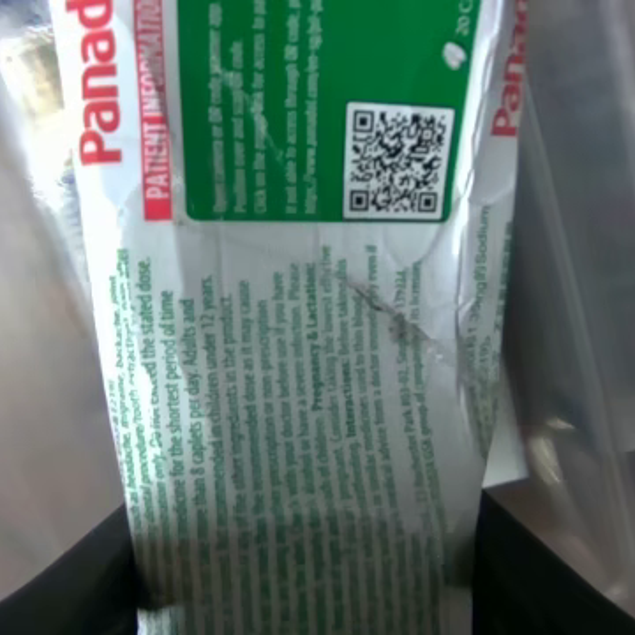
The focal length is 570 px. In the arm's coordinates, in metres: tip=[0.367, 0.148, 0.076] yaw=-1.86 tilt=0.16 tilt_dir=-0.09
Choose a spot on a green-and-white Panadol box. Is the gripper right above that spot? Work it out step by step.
Green-and-white Panadol box: at (302, 440)
Where the gripper would land: (311, 525)
Gap right in the picture ≈ 0.000 m
Gap up in the picture ≈ 0.026 m
Picture right, in the arm's axes = (cos(yaw), sin(yaw)) = (cos(-1.86), sin(-1.86)) = (-0.285, -0.958)
Picture up, in the arm's axes = (-sin(yaw), cos(yaw)) = (0.958, -0.285)
Move = gap right × picture right + gap up × picture up = 0.000 × (-0.285, -0.958) + 0.026 × (0.958, -0.285) = (0.025, -0.007) m
Target = tip + move = (0.367, 0.148) + (0.025, -0.007) = (0.392, 0.141) m
Distance to move = √(0.025² + (-0.007)²) = 0.026 m
Lined up (within 0.02 m)? 0.026 ≥ 0.02, so no
